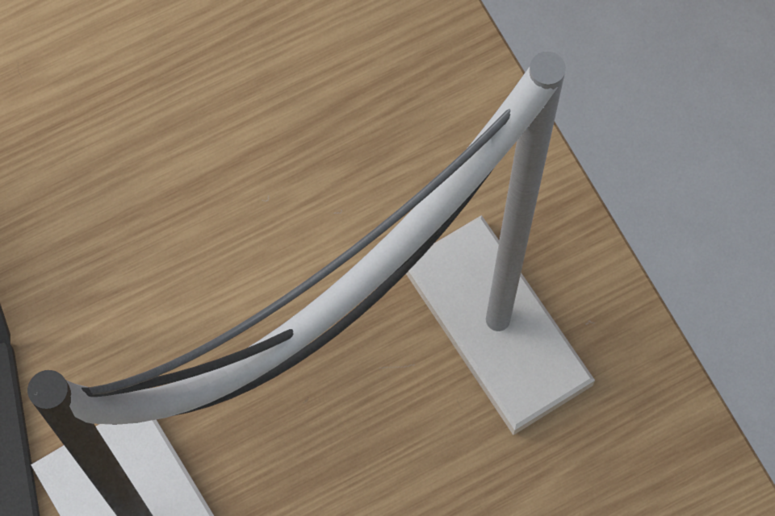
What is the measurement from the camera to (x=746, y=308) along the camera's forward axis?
5.909ft

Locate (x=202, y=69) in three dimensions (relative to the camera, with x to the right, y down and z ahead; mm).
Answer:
(-104, -106, 1024)

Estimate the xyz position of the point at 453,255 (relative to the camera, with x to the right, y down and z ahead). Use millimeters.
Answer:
(35, -2, 972)

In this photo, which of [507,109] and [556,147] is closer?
[507,109]

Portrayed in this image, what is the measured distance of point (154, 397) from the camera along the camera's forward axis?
73.3 cm

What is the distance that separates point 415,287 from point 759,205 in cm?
93.2

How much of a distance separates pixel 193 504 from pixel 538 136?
0.322 metres

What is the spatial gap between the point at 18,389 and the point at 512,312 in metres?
0.261

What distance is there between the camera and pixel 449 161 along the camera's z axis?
100.6cm

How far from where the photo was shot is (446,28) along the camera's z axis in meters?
1.032

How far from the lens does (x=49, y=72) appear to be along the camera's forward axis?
1023mm

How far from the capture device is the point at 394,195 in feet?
3.278

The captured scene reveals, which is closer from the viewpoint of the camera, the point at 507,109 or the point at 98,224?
the point at 507,109

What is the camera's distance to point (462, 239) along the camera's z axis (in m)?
0.975

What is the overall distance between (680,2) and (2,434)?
1148 mm

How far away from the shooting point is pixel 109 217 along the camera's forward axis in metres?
0.995

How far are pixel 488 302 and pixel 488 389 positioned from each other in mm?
49

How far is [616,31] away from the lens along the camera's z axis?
1.899 meters

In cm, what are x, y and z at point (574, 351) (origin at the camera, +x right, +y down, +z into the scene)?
(9.8, 4.9, 95.7)

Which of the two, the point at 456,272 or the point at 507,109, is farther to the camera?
the point at 456,272

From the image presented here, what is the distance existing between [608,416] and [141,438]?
244 mm
